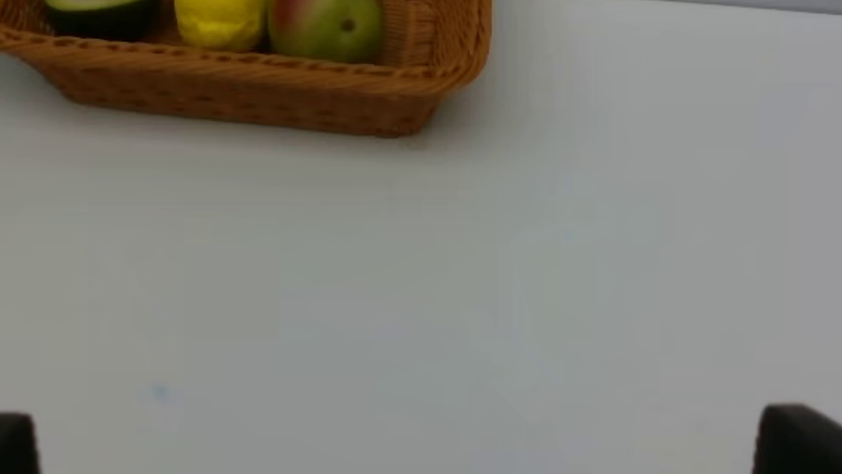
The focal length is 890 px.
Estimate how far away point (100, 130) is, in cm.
53.5
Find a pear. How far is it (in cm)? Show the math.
Position in the image: (325, 15)
Endpoints: (271, 4), (383, 18)
Size in the image = √((383 − 271)² + (18 − 4)²) = 113 px
Physical size ≈ 6.4 cm
Depth = focal length × physical size ÷ size in the image = 890 × 6.4 ÷ 113 = 50.4 cm
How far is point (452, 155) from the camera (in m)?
0.524
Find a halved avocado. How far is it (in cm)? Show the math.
Position in the image: (124, 15)
Endpoints: (45, 2), (160, 2)
Size in the image = 160 − 45 = 115 px
Physical size ≈ 6.6 cm
Depth = focal length × physical size ÷ size in the image = 890 × 6.6 ÷ 115 = 51.1 cm
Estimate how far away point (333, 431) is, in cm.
39.4
